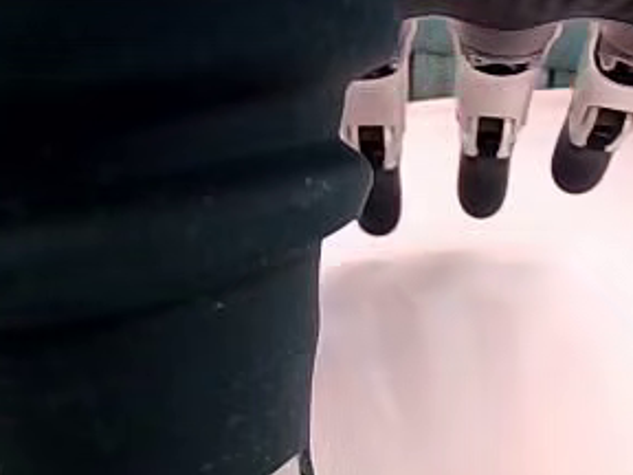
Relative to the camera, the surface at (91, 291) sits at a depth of 0.049 m.
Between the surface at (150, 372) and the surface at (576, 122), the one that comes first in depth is the surface at (150, 372).
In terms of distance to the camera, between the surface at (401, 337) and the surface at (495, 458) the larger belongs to the surface at (401, 337).
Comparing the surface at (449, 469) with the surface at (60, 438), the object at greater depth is the surface at (449, 469).
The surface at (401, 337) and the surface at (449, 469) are 0.054 m apart.
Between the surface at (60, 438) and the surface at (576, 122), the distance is 0.119 m.
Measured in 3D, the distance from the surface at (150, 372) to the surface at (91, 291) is 0.008 m.
